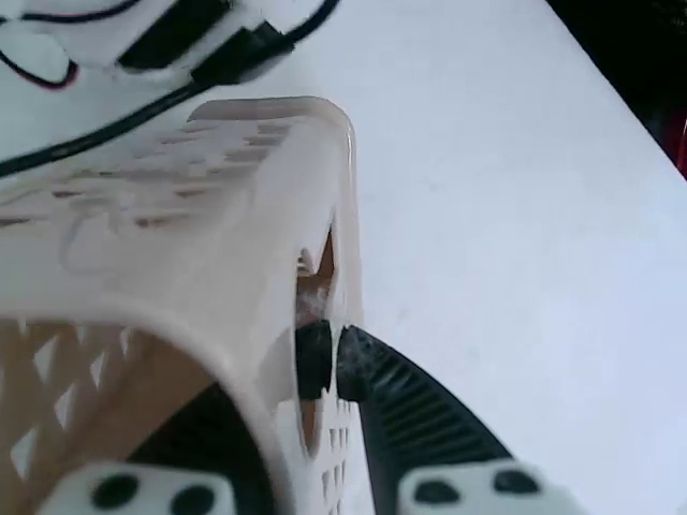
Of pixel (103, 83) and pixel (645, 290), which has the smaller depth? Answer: pixel (103, 83)
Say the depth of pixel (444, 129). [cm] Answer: 30.4
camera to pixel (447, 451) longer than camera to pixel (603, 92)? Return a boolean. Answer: false
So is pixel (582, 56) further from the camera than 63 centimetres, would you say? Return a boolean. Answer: false
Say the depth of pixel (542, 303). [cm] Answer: 31.6
